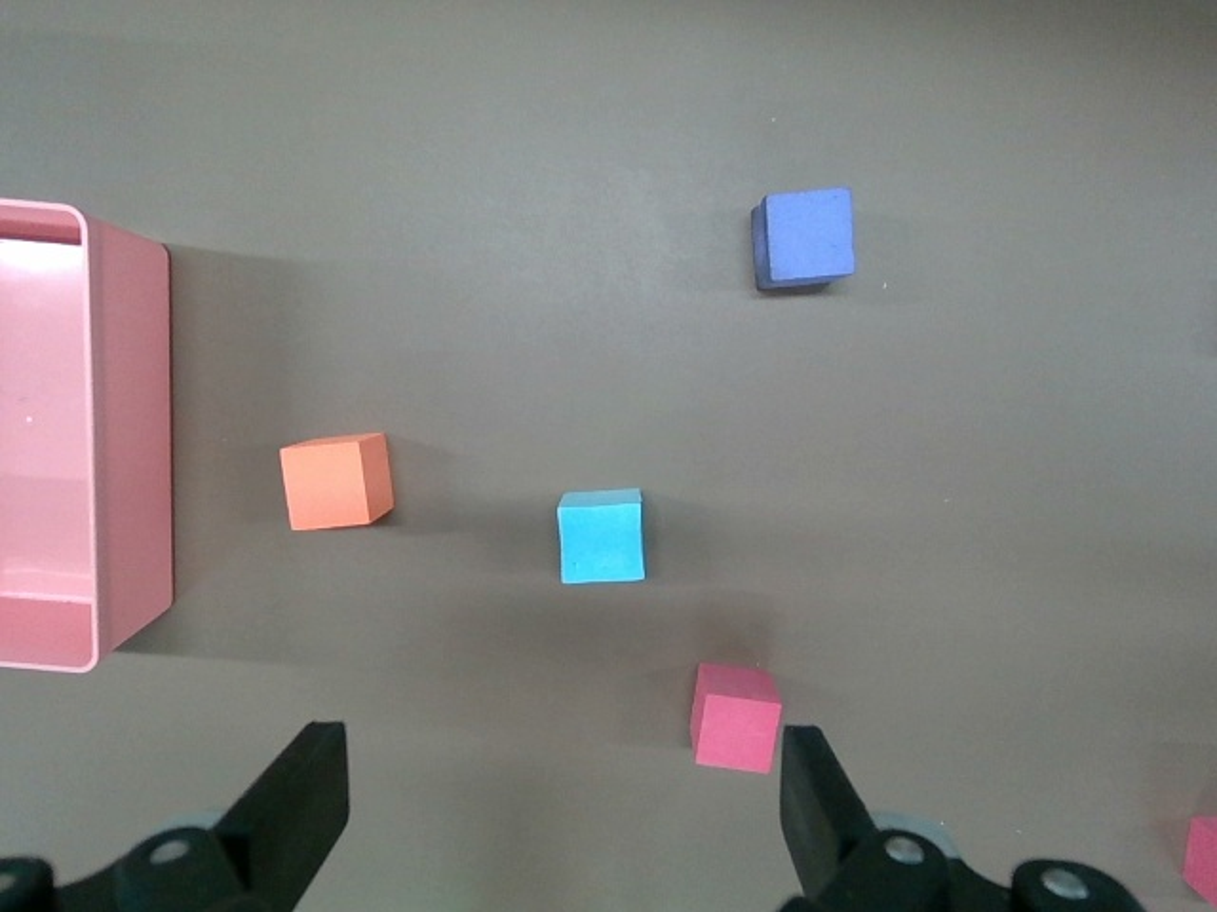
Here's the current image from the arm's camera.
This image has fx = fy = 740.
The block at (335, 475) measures 7.8 cm across.
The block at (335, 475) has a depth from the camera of 53.9 cm.
